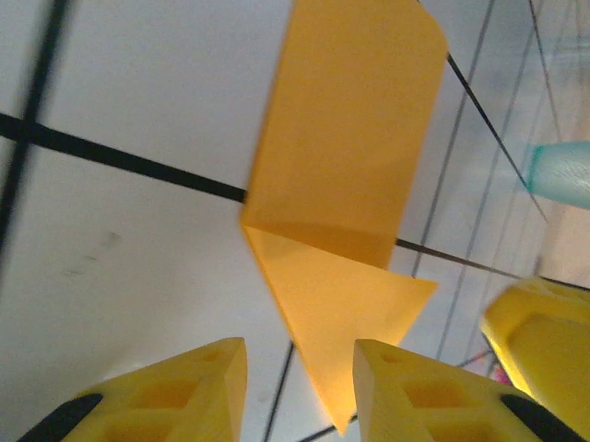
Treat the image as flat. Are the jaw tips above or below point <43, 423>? above
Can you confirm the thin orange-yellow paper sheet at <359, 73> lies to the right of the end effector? yep
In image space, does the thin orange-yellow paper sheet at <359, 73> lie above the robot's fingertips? yep
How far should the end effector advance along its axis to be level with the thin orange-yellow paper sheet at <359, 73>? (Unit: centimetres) around 7.9 cm
